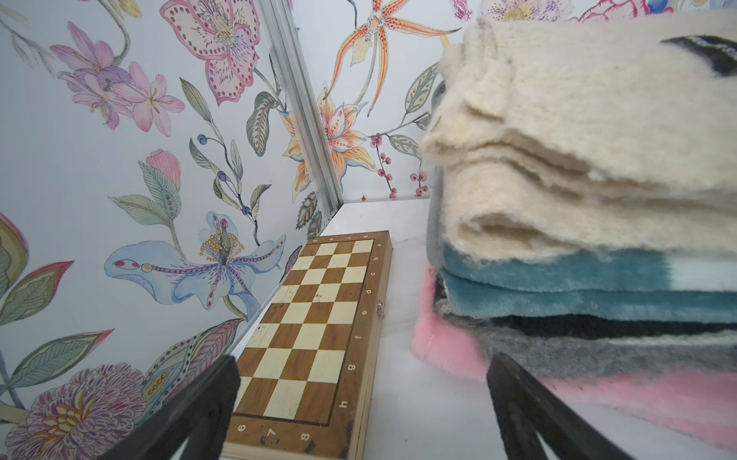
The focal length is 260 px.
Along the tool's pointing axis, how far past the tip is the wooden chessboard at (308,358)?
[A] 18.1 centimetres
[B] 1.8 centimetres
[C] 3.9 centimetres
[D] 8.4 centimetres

D

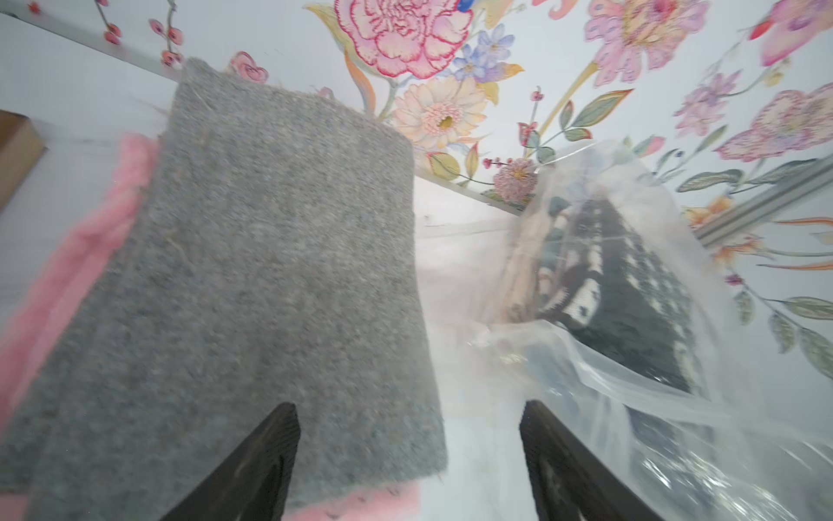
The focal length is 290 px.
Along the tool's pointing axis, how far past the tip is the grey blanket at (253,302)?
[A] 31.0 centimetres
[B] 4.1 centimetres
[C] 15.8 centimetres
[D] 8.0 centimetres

D

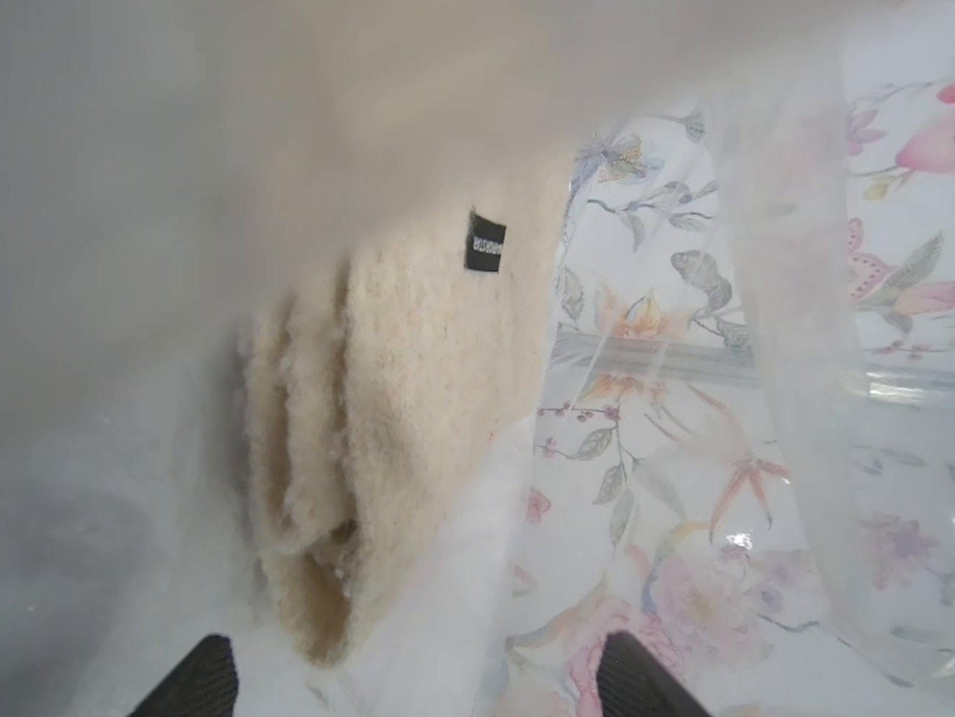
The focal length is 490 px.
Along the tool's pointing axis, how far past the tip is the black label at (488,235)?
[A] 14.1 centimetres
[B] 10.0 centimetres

A

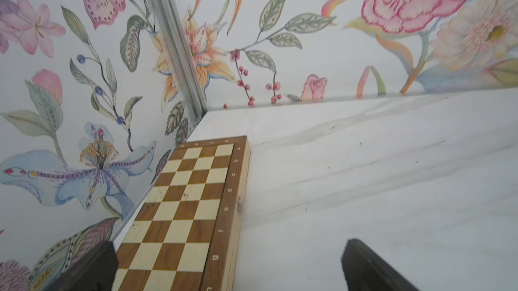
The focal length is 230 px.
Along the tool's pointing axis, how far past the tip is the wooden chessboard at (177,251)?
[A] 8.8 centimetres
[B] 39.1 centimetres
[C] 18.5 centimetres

A

